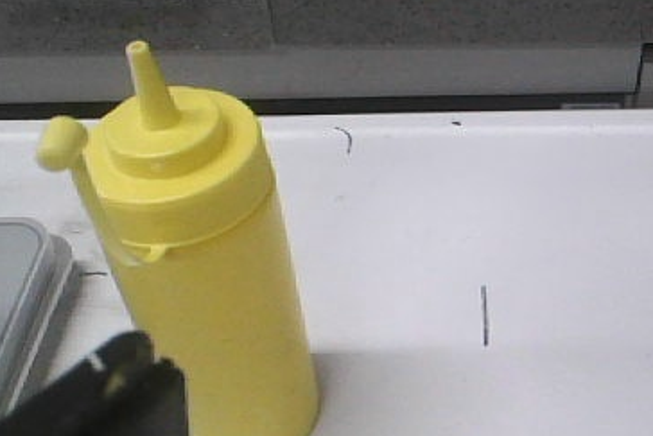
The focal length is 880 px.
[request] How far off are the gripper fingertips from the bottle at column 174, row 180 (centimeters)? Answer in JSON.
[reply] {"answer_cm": 18.7}
